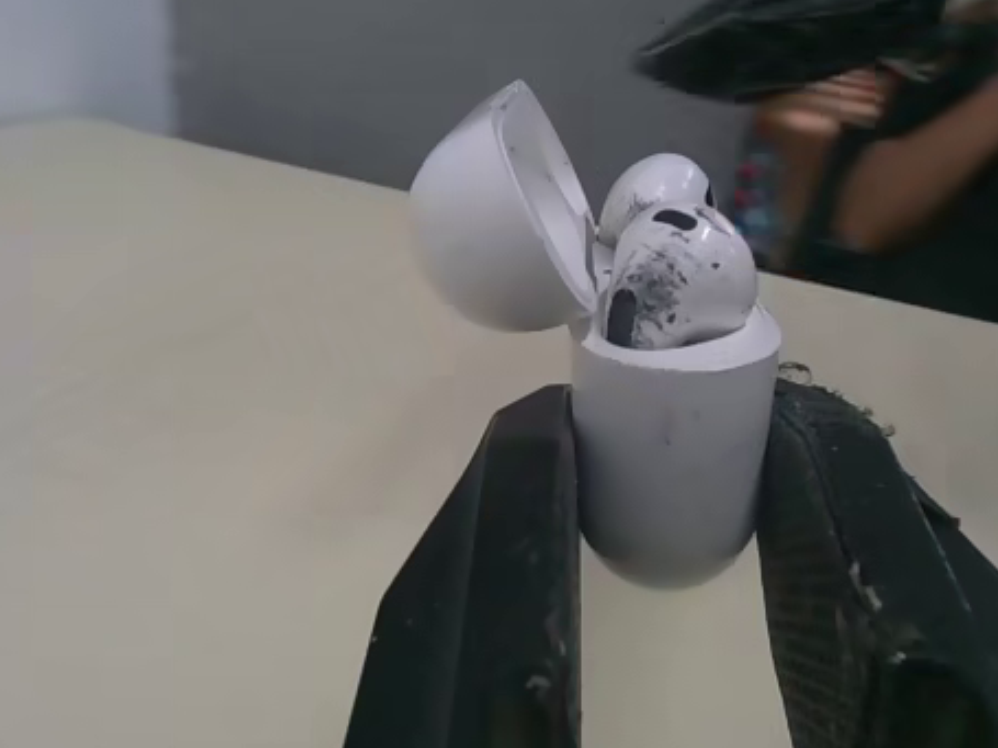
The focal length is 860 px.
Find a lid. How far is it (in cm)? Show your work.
Location: (499, 209)
Edge pixels: (454, 130), (552, 326)
Apparent size = sqrt((552 - 454)**2 + (326 - 130)**2) = 219 px
Actual size ~ 2.0 cm
Depth = focal length * actual size / apparent size = 860 * 2.0 / 219 = 7.9 cm
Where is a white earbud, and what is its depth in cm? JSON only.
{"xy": [665, 176], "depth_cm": 9.0}
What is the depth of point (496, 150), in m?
0.075
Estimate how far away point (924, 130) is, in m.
0.835
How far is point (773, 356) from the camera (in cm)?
7.8
